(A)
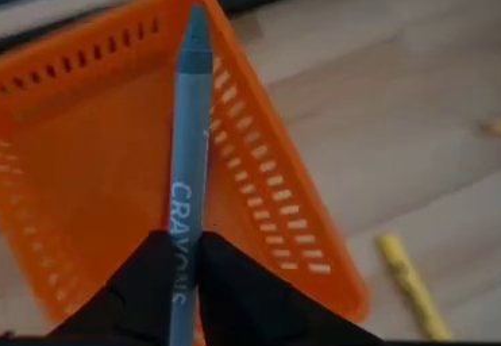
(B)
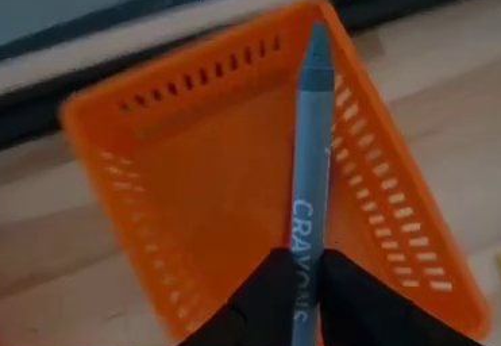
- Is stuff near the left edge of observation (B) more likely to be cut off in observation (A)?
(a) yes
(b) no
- a
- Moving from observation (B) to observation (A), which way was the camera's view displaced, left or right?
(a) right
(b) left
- a
